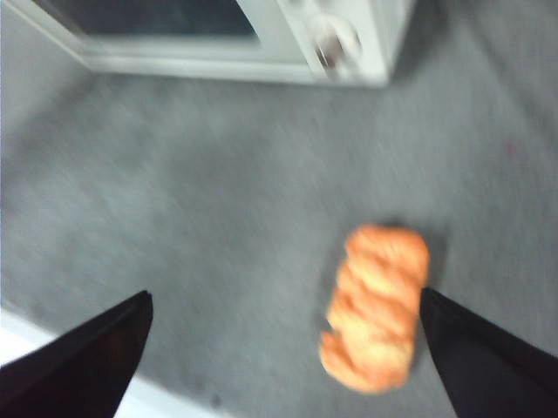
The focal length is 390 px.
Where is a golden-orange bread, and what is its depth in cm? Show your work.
Pixel: (377, 307)
Edge pixels: (359, 391), (388, 227)
Size in pixels = sqrt((388 - 359)^2 + (391 - 227)^2) = 167 px
Actual size ≈ 11.0 cm
Distance from the camera = focal length * actual size / size in pixels = 390 * 11.0 / 167 = 25.7 cm
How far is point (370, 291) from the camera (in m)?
0.261
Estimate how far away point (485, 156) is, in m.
0.290
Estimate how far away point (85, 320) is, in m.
0.377
